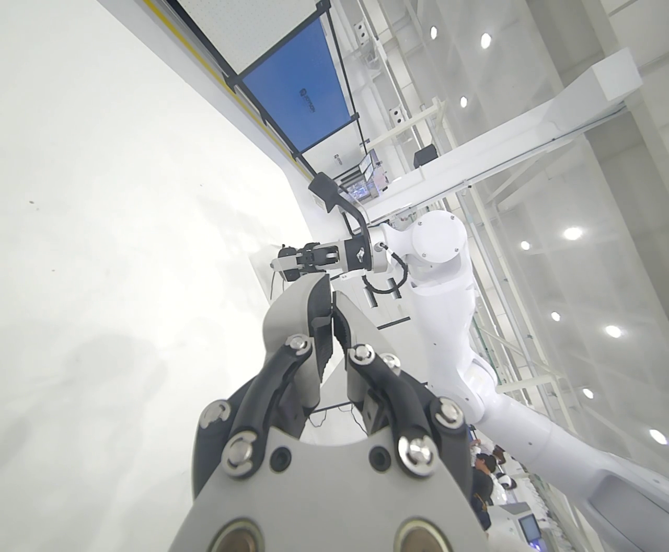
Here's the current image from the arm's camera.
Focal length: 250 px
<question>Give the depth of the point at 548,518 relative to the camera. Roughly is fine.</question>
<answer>325 cm</answer>
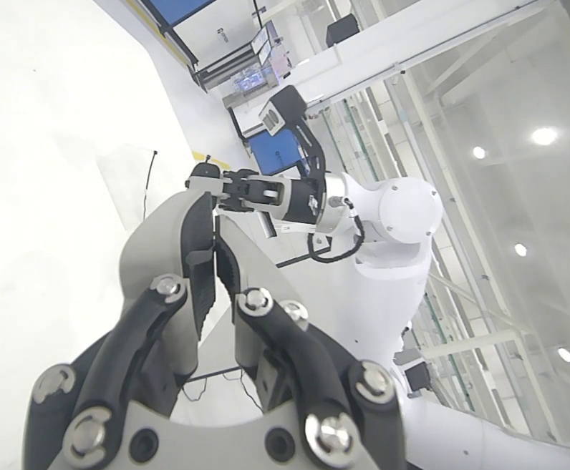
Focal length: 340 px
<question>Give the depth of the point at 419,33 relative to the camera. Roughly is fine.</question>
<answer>303 cm</answer>
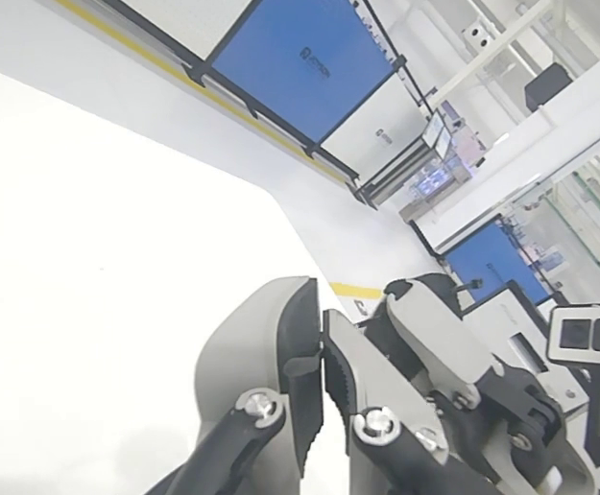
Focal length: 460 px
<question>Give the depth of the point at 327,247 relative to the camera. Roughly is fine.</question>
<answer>258 cm</answer>
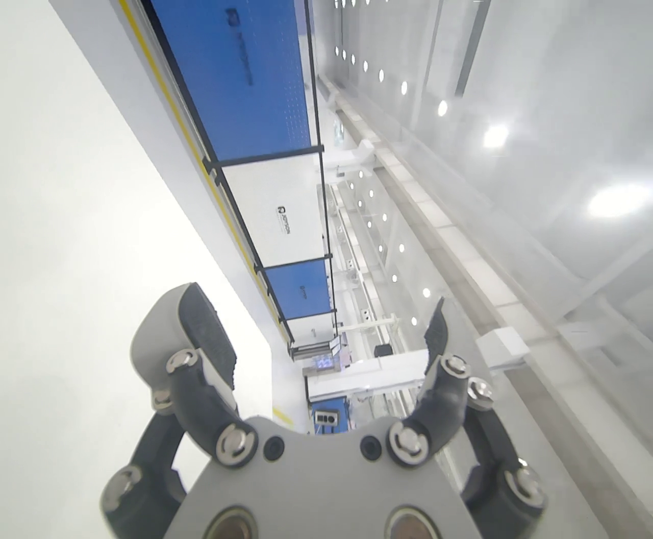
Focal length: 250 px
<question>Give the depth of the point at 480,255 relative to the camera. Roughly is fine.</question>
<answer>388 cm</answer>
